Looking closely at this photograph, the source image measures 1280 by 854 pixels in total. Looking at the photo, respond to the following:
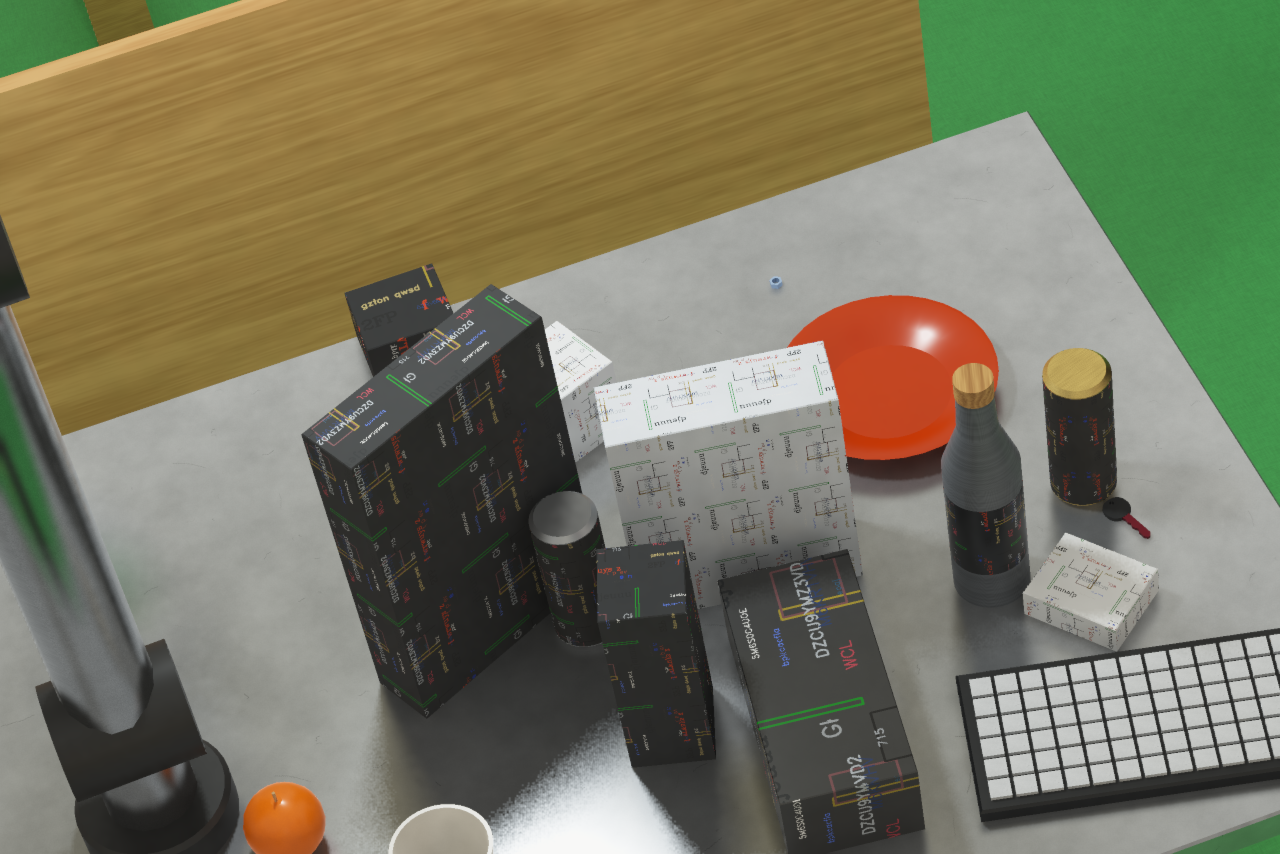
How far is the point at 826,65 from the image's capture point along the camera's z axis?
3.319 m

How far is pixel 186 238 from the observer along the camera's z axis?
320.8 centimetres

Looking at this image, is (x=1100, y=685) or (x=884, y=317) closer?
(x=1100, y=685)

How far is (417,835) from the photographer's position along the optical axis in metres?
2.484

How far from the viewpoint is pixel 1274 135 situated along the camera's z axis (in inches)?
168.21

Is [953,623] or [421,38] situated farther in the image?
[421,38]

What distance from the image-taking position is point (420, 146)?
10.573ft

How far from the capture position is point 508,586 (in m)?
2.629

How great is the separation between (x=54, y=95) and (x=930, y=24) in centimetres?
173.4

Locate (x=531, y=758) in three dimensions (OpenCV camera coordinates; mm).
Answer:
(-83, 253, 2596)

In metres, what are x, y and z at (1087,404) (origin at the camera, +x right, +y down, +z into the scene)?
(0.342, -0.017, 2.596)

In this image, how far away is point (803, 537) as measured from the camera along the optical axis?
2.627 m

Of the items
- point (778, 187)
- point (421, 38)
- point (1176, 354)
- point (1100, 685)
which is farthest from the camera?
point (778, 187)

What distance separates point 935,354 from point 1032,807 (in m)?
0.470

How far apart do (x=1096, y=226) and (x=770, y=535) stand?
471 millimetres

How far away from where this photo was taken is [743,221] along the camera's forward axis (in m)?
2.955

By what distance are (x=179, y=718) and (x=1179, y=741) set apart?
734 mm
